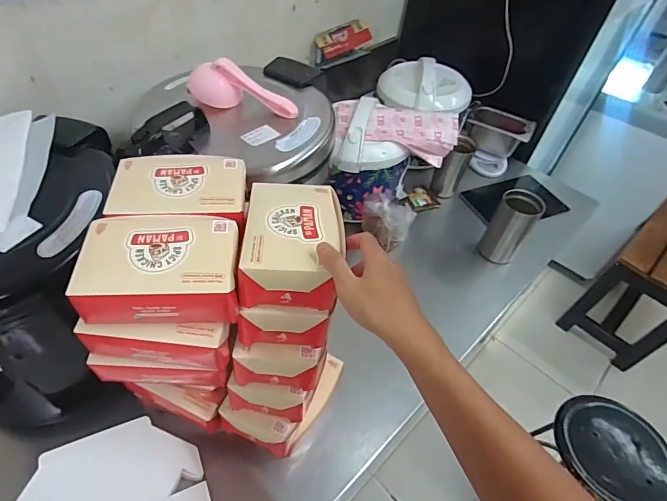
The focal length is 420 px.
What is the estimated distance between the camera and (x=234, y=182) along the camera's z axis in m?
0.56

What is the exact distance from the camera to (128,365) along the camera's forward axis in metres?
0.53

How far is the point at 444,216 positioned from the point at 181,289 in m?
0.89

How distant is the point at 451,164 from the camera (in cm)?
110.5

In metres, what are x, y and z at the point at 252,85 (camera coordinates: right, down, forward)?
(-0.144, -0.289, 0.722)

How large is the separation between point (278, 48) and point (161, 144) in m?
0.57

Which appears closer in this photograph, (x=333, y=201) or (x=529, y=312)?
(x=333, y=201)

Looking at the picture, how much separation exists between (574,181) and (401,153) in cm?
108.7

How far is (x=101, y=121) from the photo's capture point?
823 mm

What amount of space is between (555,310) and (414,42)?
1.30 metres

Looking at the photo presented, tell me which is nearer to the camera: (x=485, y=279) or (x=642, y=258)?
(x=485, y=279)

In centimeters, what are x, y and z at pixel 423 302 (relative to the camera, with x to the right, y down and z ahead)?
(21.9, 12.8, 106.6)

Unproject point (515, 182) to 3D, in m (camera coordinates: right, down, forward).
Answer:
(0.569, -0.214, 1.381)

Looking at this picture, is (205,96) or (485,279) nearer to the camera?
(205,96)

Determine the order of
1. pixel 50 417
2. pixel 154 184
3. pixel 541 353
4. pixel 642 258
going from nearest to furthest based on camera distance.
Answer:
1. pixel 154 184
2. pixel 50 417
3. pixel 642 258
4. pixel 541 353

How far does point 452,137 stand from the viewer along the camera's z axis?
3.218 feet

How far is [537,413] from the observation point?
1.71m

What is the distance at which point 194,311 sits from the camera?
45.5cm

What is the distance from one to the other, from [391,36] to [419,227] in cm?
64.3

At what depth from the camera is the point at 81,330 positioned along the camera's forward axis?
18.12 inches

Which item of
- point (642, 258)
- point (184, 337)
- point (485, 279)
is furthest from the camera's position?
point (642, 258)

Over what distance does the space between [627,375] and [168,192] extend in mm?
2068

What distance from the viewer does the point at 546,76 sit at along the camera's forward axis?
116.4cm
